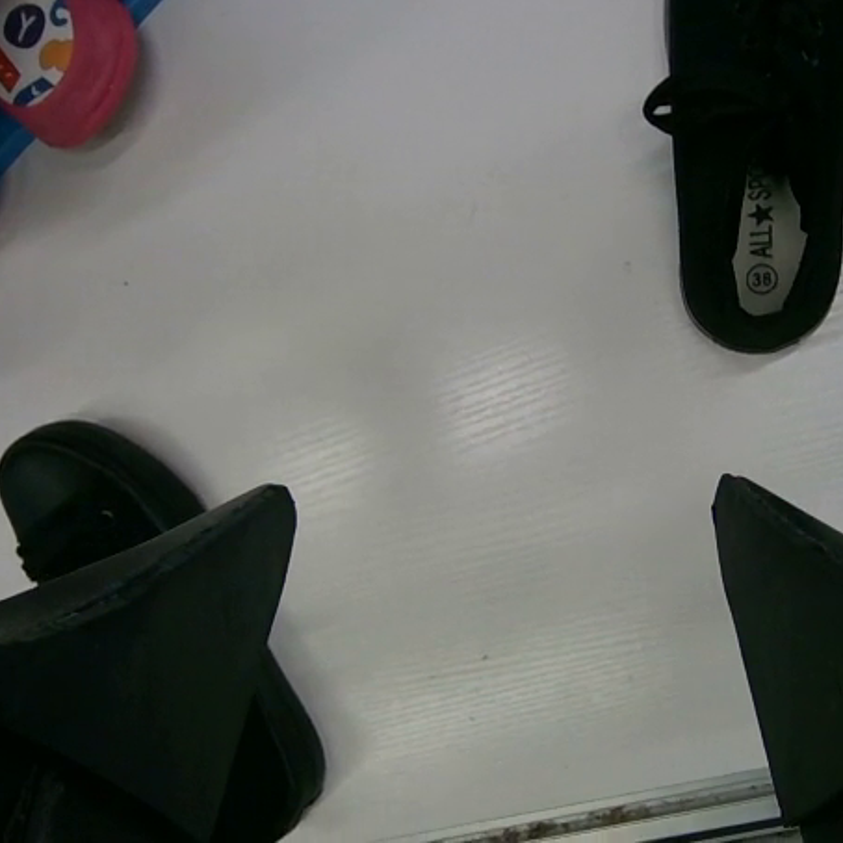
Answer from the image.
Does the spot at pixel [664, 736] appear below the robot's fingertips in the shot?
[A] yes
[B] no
A
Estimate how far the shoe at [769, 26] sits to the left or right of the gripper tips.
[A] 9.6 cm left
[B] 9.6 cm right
B
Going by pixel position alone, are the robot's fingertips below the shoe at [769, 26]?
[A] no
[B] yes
B
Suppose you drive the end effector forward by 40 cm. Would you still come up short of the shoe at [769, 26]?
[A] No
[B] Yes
A
